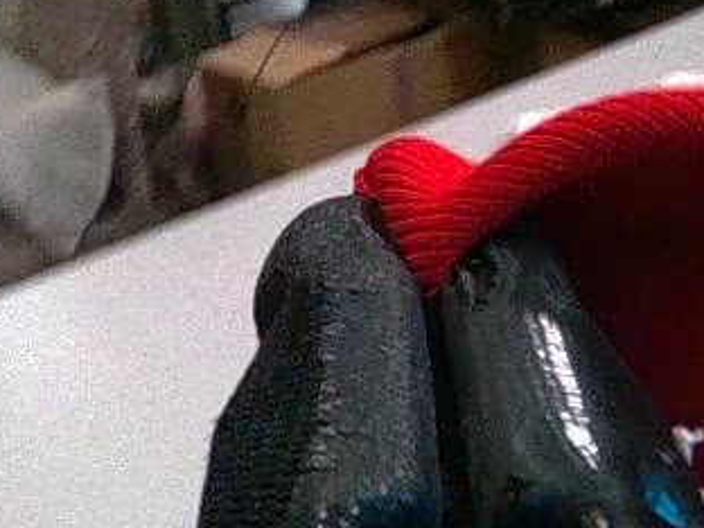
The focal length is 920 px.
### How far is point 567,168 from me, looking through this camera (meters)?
0.076m

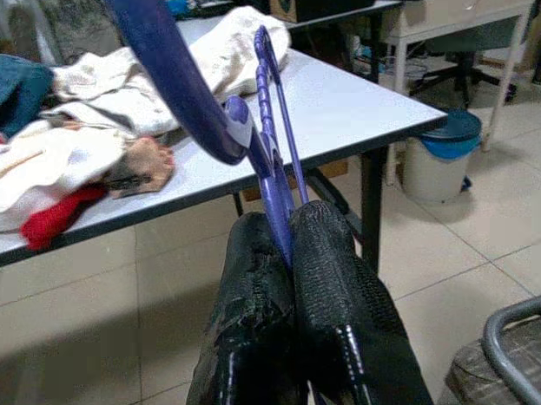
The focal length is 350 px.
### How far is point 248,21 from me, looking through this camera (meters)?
0.591m

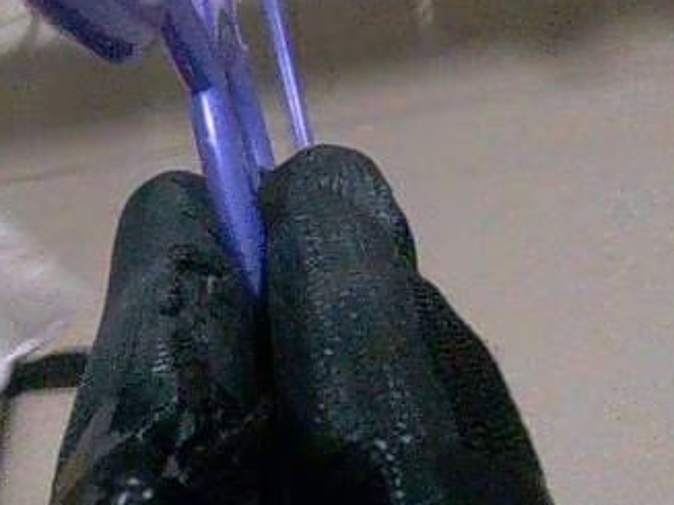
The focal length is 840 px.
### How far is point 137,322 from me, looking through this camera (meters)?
0.065m

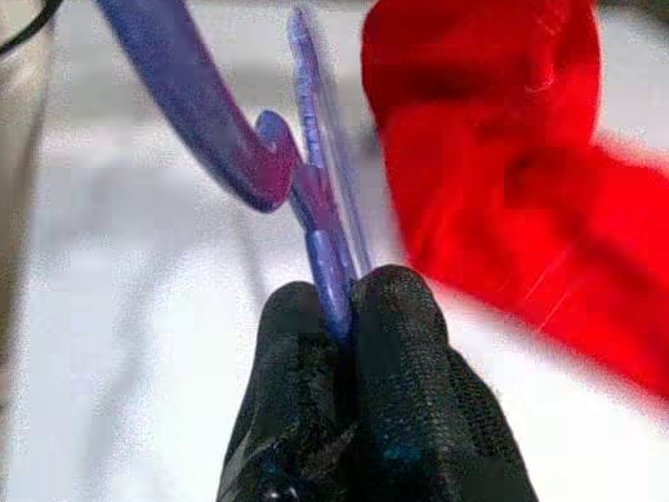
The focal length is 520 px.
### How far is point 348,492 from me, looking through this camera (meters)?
0.061m

